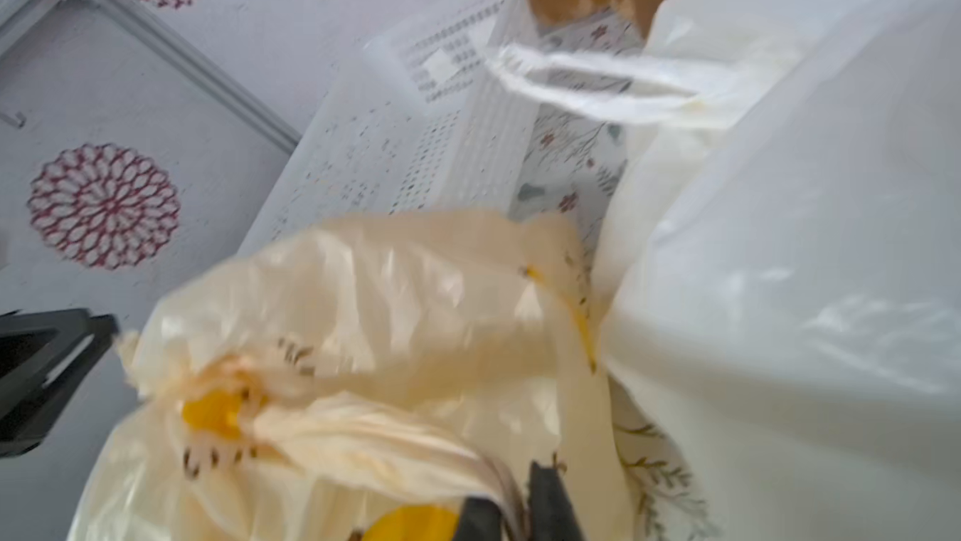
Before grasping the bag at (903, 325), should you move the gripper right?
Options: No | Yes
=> Yes
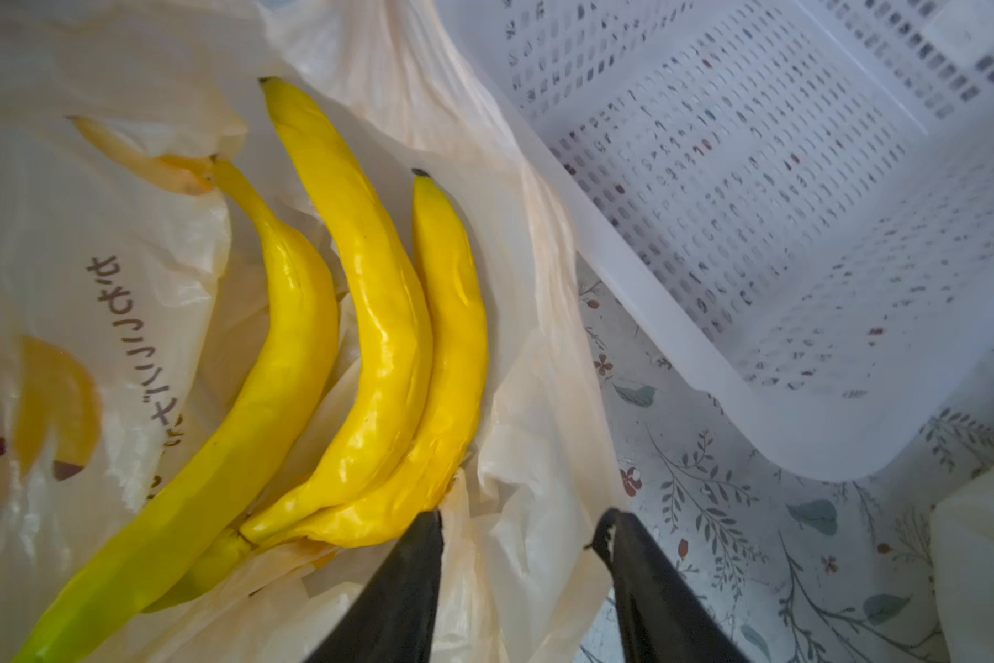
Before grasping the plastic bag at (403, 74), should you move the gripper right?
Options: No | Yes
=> No
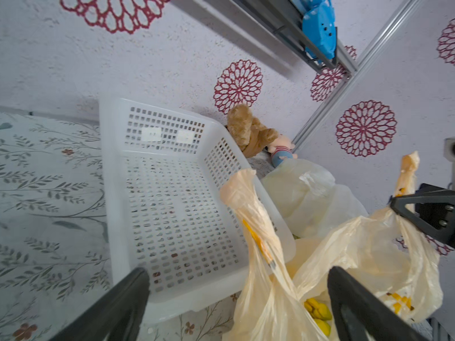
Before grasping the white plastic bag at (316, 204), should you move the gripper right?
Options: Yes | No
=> Yes
